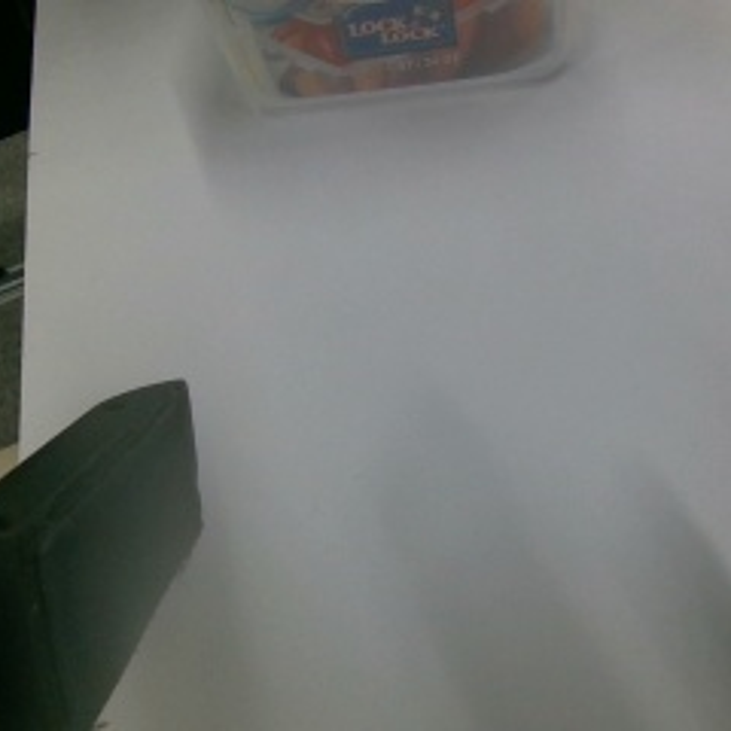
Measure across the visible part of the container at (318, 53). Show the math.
True size ≈ 11.0 cm
Edge pixels: (229, 54), (561, 54)
Size in the image = 561 - 229 = 332 px
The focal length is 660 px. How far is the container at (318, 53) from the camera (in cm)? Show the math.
Distance from the camera = focal length · true size / size in the image = 660 · 11.0 / 332 = 21.9 cm
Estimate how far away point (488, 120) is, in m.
0.212
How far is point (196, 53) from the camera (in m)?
0.268
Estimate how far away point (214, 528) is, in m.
0.150
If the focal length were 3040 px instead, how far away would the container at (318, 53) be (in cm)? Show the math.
Distance from the camera = focal length · true size / size in the image = 3040 · 11.0 / 332 = 100.7 cm
